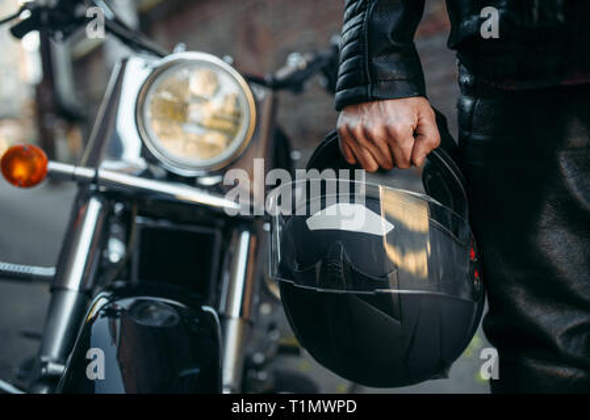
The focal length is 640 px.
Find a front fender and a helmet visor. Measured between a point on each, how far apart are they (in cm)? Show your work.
Front fender: pixel (145, 348), depth ≈ 76.2 cm
Helmet visor: pixel (369, 242), depth ≈ 74.6 cm
Gap across the image ≈ 29.5 cm
Depth gap = 76.2 - 74.6 = 1.6 cm
Straight-line distance = sqrt(gap across the image^2 + depth gap^2) = sqrt(29.5^2 + 1.6^2) = 29.5 cm
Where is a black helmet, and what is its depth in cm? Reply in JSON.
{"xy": [379, 267], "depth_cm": 74.2}
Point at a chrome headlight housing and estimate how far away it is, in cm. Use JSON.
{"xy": [195, 113], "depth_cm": 101.1}
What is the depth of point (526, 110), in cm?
76.1
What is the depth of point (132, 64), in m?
1.069
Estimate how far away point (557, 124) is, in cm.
74.3
